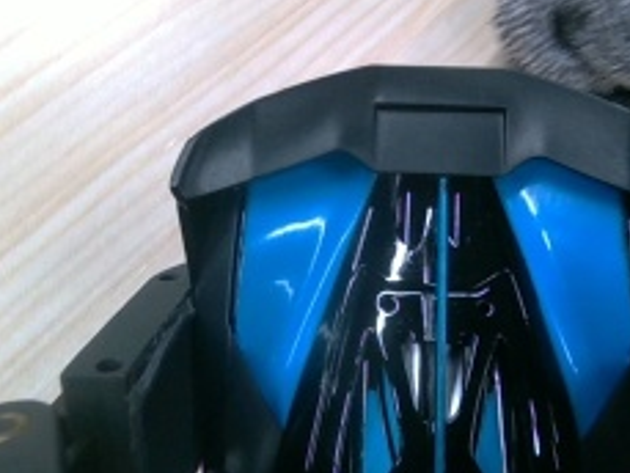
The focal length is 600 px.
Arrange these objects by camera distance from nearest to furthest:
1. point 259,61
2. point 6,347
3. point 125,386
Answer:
point 125,386
point 6,347
point 259,61

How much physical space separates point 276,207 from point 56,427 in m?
0.034

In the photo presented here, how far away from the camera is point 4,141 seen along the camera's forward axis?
174 mm

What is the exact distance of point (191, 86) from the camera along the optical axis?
0.179 metres

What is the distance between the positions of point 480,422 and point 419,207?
1.09 inches

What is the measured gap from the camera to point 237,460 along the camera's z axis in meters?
0.075

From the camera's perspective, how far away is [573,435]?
0.071 meters

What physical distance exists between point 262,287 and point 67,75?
13.7 centimetres

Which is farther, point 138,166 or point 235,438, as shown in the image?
point 138,166

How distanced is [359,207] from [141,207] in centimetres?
10.7

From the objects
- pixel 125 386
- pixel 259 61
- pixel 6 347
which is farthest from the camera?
pixel 259 61

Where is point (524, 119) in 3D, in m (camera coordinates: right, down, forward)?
(0.024, -0.014, 0.068)

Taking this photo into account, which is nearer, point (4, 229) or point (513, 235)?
point (513, 235)

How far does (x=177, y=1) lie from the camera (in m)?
0.191

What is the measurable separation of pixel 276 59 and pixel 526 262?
0.131m

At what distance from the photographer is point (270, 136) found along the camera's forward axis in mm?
71

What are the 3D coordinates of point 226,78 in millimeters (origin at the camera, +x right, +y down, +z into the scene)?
(-25, -46, 180)

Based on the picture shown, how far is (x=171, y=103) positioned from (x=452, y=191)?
0.125m

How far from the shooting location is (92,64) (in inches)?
7.19

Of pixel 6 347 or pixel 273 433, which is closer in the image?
pixel 273 433

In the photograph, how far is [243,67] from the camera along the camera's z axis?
181 mm

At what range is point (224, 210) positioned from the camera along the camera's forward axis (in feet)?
0.240

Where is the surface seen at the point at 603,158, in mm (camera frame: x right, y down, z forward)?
(34, -9, 67)
